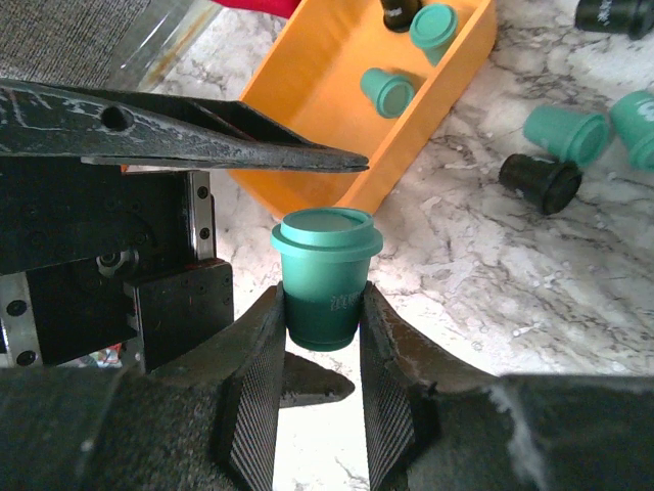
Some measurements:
### In this picture, how far from the camera is pixel 619,242? [centimeters] Tell me briefly.
24.7 centimetres, roughly.

### how far past pixel 340,296 is pixel 164,186, depth-wise
[centimeters] Answer in a sentence.
It's 5.0 centimetres deeper.

### What's the depth to the upright teal capsule at 325,274? [centimeters] Answer in a sentence.
I'd estimate 12.2 centimetres.

### In three-dimensional space, how far apart are the upright teal capsule at 325,274 and pixel 164,186? [centimeters] Answer in a sentence.
It comes to 9.6 centimetres.

### Given pixel 248,304 and pixel 528,20, return the one closer to the camera. Answer in a sentence.
Pixel 528,20 is nearer the lens.

